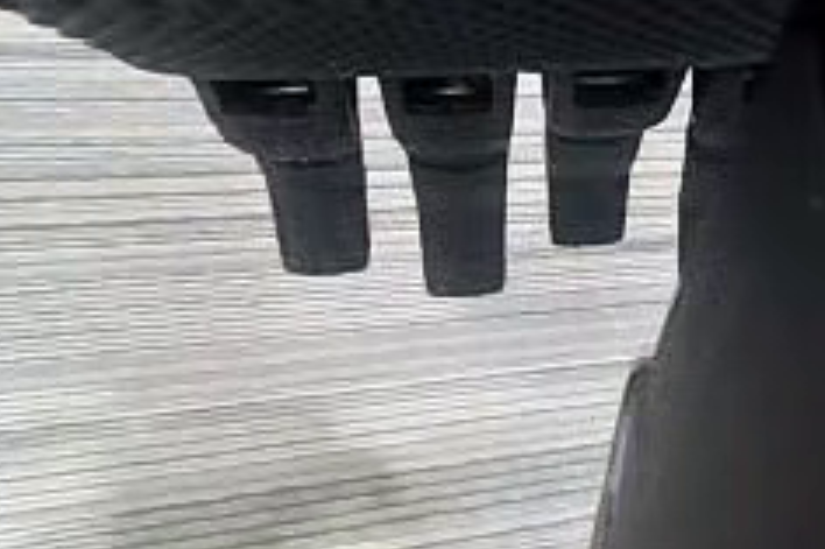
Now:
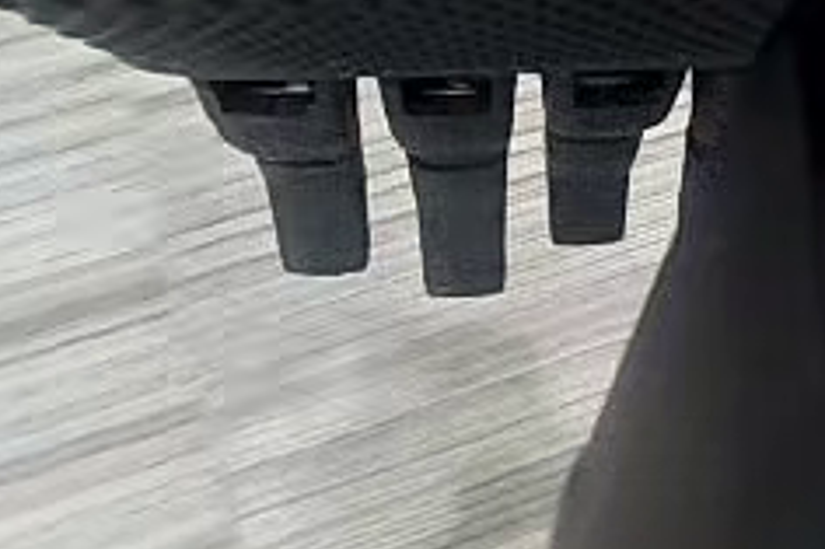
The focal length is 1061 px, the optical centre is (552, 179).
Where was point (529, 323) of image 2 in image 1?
[230, 346]
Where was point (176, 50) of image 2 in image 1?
on the gripper
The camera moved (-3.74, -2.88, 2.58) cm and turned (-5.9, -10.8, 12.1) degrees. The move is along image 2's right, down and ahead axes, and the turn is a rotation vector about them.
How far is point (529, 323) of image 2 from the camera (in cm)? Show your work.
Match in image 1: (230, 346)
Lens distortion: small
Without the rotation = (230, 346) rotated by (5.9, 10.8, -12.1) degrees = (469, 272)
Shift in x = 469 - 529 = -60 px
Pixels from centre = 469 - 552 = -83 px
Depth = (focal length * move right - pixels from centre * move ahead) / shift = (1061 * (-3.74) - (-83) * 2.58) / (-60) = (-3968.14 - (-214.14)) / (-60) = -3754 / (-60) = 62.6 cm
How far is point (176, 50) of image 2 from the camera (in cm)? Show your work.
Match in image 1: it moves with the camera, so can't triangulate
Depth: about 9.6 cm
